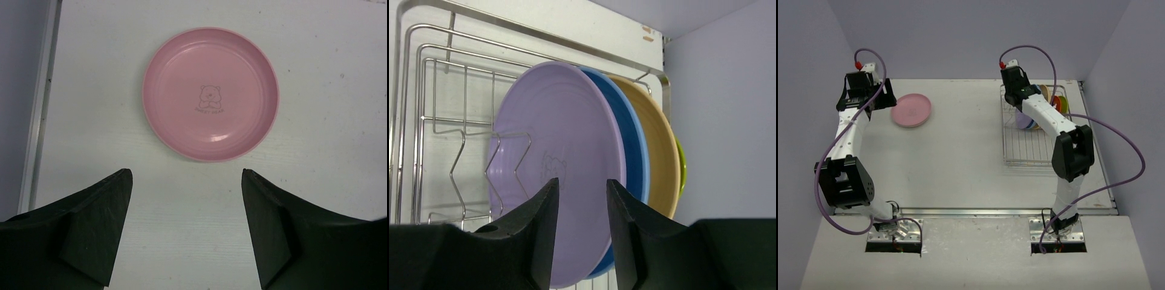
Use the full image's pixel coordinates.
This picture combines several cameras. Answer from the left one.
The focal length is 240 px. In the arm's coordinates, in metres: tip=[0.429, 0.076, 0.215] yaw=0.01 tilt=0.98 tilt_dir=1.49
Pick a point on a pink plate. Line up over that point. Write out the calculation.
Pink plate: pixel (210, 93)
Spot straight below the gripper: (174, 171)
Error right in the picture: about 0.055 m
Error up in the picture: about 0.118 m
Picture right, in the arm's axes = (cos(yaw), sin(yaw)) = (cos(0.01), sin(0.01)) = (1.000, 0.010)
Picture up, in the arm's axes = (-sin(yaw), cos(yaw)) = (-0.010, 1.000)
Move = error right * picture right + error up * picture up = 0.055 * (1.000, 0.010) + 0.118 * (-0.010, 1.000) = (0.054, 0.119) m
New position = tip + move = (0.429, 0.076) + (0.054, 0.119) = (0.483, 0.195) m
Distance to move = sqrt(0.054^2 + 0.119^2) = 0.131 m
Lined up already (within 0.02 m)? 0.131 >= 0.02, so no
